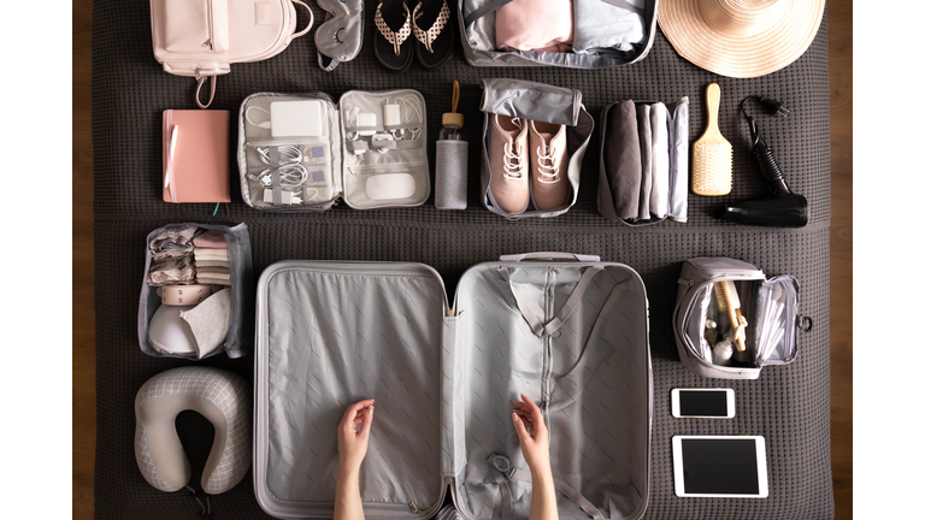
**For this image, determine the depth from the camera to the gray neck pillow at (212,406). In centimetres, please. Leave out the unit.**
113.5

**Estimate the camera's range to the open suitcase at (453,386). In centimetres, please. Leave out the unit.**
111.2

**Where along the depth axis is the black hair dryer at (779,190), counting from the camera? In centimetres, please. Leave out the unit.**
116.3

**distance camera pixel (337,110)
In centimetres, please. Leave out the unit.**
118.3

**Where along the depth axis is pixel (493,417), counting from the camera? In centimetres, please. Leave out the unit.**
118.8

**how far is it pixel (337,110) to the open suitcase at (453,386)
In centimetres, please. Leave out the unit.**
64.0

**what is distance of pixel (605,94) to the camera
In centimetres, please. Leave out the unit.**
119.2

